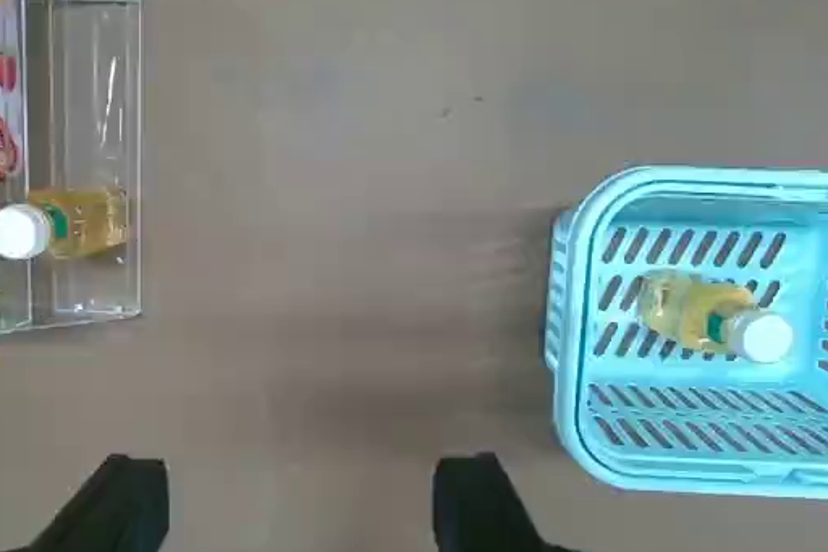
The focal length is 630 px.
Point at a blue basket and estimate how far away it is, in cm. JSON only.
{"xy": [696, 434], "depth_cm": 50.7}
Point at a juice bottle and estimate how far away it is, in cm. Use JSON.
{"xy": [712, 318], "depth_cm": 49.7}
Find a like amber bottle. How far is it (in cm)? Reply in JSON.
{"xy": [67, 222], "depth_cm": 51.0}
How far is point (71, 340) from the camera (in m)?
0.644
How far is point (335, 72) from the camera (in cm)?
59.8
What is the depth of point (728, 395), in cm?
58.4
